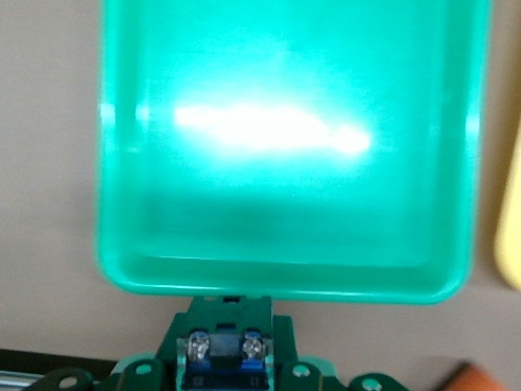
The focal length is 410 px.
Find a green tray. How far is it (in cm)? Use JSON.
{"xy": [293, 77], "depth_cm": 29.1}
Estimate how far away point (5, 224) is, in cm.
29.7
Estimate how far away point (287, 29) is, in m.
0.288
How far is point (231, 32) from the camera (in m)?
0.288
